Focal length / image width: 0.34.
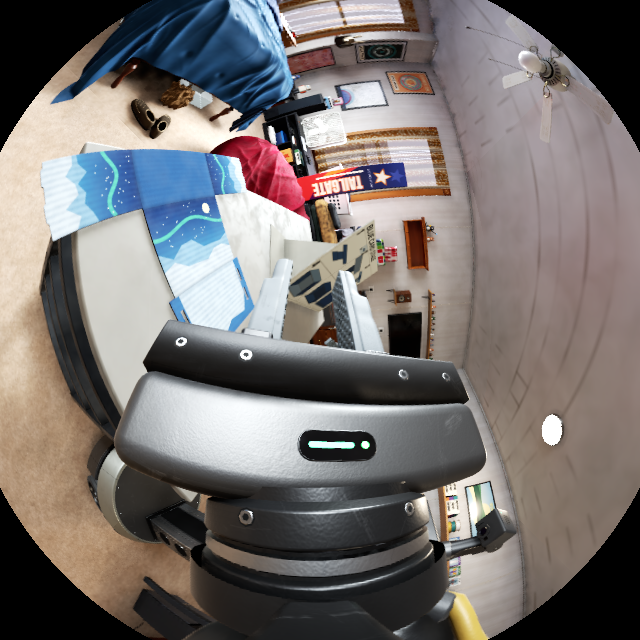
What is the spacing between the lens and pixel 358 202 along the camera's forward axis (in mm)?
2747

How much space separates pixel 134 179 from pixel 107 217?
0.212 feet

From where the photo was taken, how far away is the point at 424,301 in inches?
124.29

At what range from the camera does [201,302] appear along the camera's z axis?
0.288m

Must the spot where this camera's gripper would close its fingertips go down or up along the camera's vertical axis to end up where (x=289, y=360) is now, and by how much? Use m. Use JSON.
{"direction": "down", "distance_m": 0.042}

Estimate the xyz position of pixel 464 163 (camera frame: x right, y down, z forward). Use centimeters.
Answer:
(209.3, -226.7, 208.0)

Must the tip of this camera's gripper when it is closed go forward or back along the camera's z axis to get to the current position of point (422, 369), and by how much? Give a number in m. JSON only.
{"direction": "back", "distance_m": 0.078}

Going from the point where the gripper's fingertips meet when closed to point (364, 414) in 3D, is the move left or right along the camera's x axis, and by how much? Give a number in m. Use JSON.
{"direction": "right", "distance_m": 0.016}

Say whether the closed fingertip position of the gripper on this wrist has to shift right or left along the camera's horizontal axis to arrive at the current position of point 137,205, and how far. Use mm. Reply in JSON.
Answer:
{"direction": "left", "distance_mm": 211}

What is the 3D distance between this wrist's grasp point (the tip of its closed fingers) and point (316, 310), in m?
0.719

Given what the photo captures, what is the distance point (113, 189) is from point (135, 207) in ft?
0.129

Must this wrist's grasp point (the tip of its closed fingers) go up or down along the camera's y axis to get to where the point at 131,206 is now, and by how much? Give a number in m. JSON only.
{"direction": "up", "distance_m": 0.101}

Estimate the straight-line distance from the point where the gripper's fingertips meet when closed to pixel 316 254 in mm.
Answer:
451

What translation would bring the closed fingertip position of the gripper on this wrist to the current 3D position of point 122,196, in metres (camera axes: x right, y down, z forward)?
(-0.217, -0.109, -0.006)

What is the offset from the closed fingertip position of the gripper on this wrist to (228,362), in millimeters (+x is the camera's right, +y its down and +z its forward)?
(-20, 41, -94)

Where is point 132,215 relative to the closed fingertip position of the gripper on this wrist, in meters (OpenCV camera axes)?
(-0.213, -0.091, 0.015)

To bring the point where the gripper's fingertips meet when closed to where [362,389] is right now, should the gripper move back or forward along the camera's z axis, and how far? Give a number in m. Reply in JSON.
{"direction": "back", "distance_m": 0.090}

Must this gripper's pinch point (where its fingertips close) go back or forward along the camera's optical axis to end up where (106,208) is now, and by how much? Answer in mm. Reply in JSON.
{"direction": "back", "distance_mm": 22}

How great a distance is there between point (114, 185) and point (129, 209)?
0.038 m

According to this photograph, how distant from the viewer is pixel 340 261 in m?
0.571
